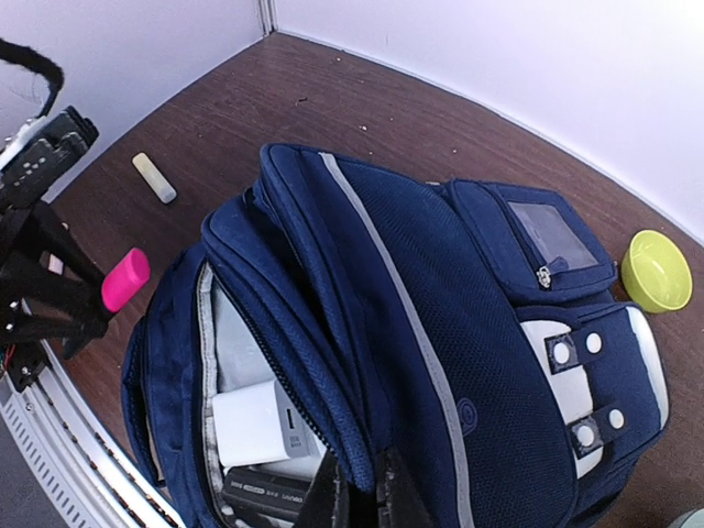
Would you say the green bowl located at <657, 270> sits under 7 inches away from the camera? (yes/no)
no
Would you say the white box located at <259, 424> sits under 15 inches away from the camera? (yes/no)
yes
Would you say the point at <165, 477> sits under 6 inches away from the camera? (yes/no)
no
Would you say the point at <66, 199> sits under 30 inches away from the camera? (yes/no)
yes
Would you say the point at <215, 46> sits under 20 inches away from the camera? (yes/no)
no
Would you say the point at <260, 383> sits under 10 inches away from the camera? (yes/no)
yes
